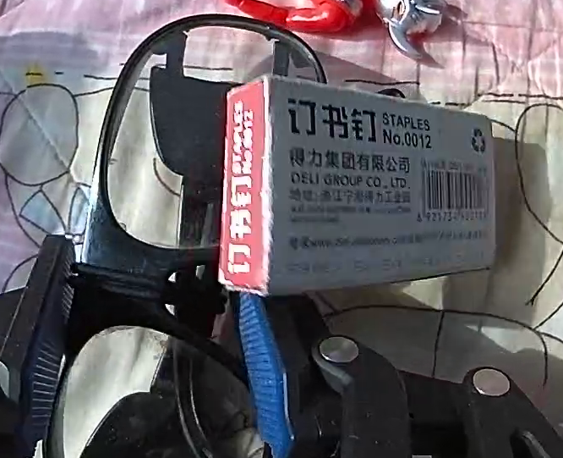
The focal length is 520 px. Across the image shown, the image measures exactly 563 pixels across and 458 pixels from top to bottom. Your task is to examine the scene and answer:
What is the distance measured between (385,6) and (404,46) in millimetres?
13

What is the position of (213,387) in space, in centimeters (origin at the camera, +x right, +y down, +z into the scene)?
(-1.5, 4.0, 12.7)

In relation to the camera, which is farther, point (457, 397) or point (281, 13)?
point (281, 13)

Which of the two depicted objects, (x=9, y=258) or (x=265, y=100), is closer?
(x=265, y=100)

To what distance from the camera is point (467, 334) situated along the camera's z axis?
0.431 ft

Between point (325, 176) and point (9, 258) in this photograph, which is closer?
point (325, 176)

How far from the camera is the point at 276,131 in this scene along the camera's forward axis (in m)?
0.086

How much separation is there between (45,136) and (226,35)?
0.066 m

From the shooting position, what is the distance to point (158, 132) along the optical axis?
4.72 inches

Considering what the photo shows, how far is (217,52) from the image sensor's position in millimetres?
151

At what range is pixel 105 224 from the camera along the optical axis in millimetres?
110

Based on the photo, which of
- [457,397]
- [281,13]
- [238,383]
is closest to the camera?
[457,397]

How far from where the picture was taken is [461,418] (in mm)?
80

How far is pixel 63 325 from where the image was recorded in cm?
10.1

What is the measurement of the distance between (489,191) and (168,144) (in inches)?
3.13

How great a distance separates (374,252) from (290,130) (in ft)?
0.094

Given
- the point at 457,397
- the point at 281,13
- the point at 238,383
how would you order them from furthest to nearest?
the point at 281,13
the point at 238,383
the point at 457,397

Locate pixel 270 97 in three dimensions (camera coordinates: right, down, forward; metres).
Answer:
(-0.002, -0.022, 0.085)

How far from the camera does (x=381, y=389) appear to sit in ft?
0.265

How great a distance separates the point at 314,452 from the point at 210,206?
2.51 inches

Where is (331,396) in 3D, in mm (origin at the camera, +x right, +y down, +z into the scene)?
(9, 28, 83)

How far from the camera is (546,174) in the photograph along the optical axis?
0.137 meters

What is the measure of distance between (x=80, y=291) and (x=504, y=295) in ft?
0.350
